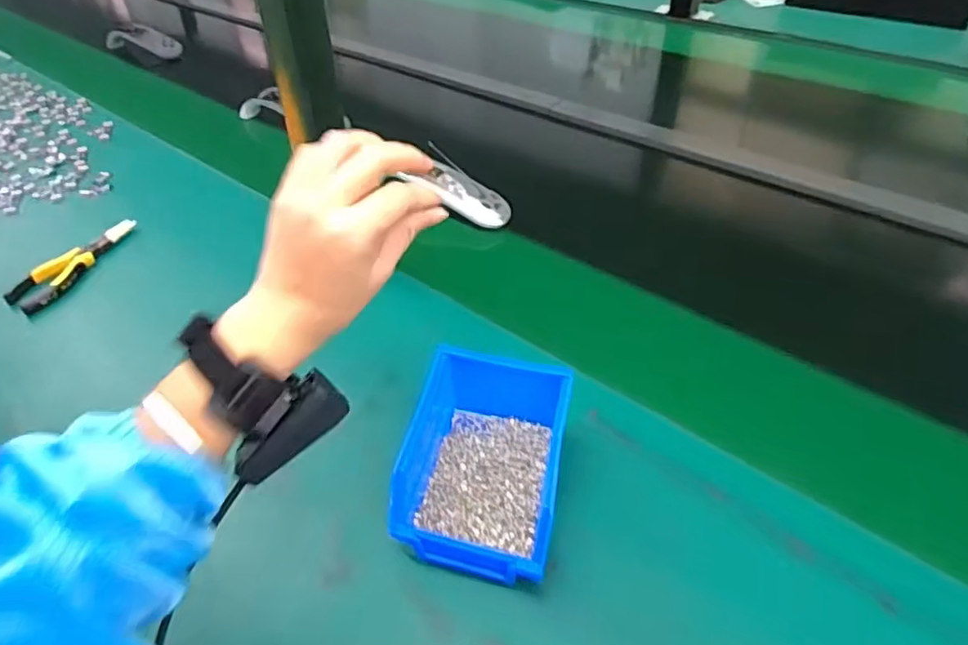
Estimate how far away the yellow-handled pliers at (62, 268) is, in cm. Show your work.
Edges: (15, 310), (128, 220)
True size parallel to the image plane ≈ 17.0 cm
Size in pixels = √((128 - 15)² + (310 - 220)²) = 144 px
Focal length ≈ 630 px
Depth = focal length · true size / size in pixels = 630 · 17.0 / 144 = 74.4 cm
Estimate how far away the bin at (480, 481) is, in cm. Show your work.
Edges: (500, 358), (461, 573)
True size parallel to the image plane ≈ 16.4 cm
Size in pixels = √((500 - 461)² + (573 - 358)²) = 219 px
Depth = focal length · true size / size in pixels = 630 · 16.4 / 219 = 47.2 cm
